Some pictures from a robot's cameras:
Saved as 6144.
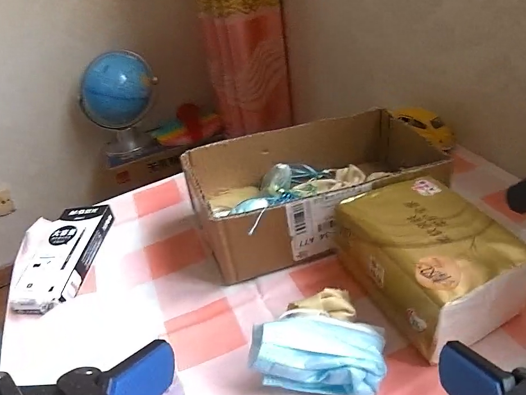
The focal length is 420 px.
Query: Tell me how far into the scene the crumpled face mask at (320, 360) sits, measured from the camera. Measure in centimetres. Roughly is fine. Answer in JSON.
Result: {"value_cm": 23}
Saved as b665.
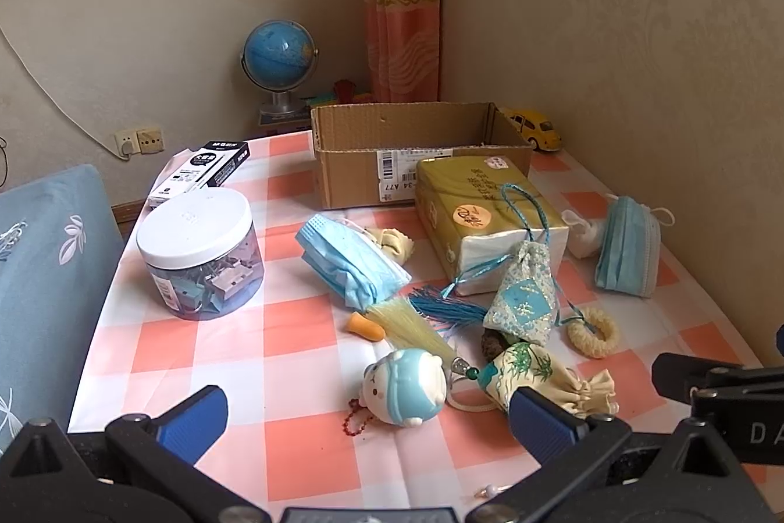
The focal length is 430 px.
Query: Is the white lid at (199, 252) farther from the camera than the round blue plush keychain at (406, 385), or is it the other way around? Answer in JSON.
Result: {"value": "white lid"}
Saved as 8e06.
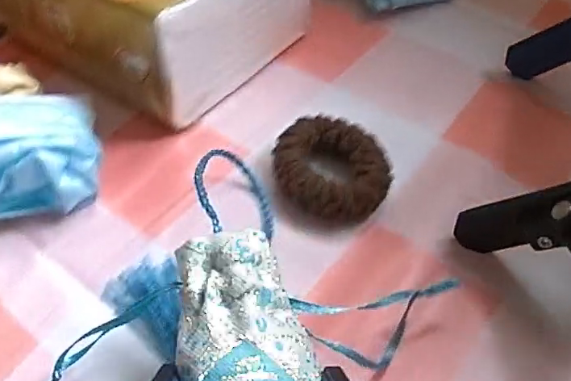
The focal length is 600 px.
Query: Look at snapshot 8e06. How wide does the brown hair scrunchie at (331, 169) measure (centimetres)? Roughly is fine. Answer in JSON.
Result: {"value_cm": 5}
